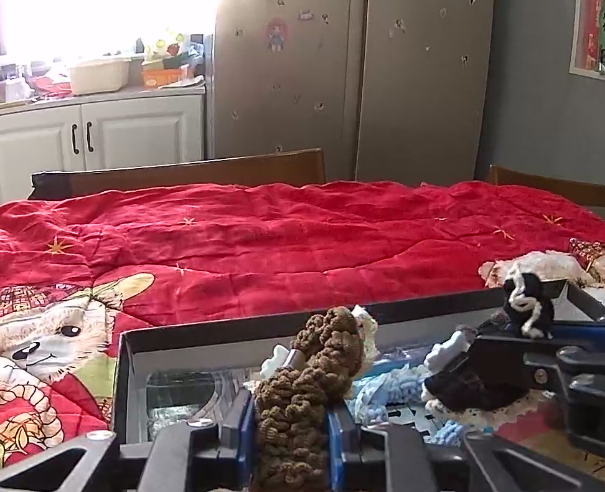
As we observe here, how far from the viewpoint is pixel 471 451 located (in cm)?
8.7

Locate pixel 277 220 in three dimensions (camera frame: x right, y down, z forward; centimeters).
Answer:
(-2.5, -2.6, 47.1)

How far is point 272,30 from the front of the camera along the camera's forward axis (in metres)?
1.235

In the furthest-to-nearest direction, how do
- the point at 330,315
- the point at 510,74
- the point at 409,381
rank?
the point at 510,74, the point at 409,381, the point at 330,315

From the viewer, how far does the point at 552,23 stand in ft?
3.877

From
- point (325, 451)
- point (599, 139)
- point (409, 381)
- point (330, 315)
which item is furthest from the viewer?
point (599, 139)

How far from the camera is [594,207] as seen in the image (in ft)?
2.343

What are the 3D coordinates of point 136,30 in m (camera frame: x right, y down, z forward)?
(-0.728, -0.978, 1.823)

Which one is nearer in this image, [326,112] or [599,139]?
[599,139]

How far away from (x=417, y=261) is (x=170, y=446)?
0.344 meters

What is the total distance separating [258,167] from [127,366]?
1.694 ft

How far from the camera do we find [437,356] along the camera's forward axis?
7.22 inches

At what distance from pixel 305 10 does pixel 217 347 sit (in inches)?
48.55

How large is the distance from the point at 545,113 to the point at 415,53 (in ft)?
1.475

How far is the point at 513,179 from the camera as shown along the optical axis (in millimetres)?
750

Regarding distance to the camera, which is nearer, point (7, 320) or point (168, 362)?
point (168, 362)

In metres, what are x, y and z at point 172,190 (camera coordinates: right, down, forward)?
(-0.151, -0.067, 0.527)

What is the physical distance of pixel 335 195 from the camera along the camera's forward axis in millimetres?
542

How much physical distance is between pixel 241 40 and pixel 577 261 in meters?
1.097

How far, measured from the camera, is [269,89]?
4.281ft

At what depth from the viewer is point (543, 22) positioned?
47.79 inches

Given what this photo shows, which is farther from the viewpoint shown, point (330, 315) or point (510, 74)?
point (510, 74)

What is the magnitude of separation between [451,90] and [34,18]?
5.937ft
